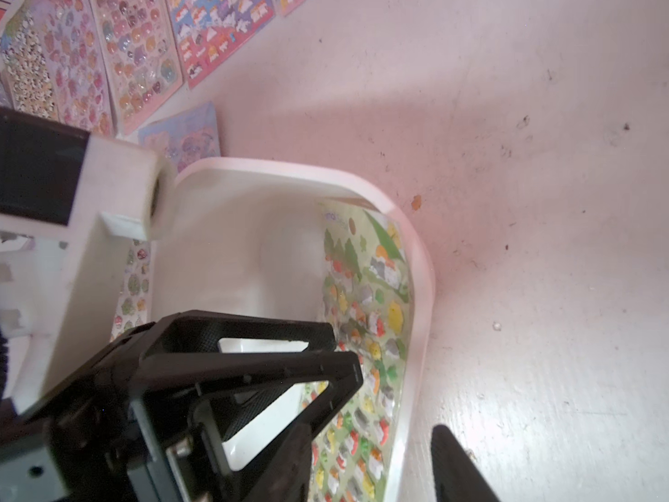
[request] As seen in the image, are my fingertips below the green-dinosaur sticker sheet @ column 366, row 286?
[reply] yes
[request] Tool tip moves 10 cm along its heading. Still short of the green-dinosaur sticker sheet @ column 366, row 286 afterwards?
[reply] no
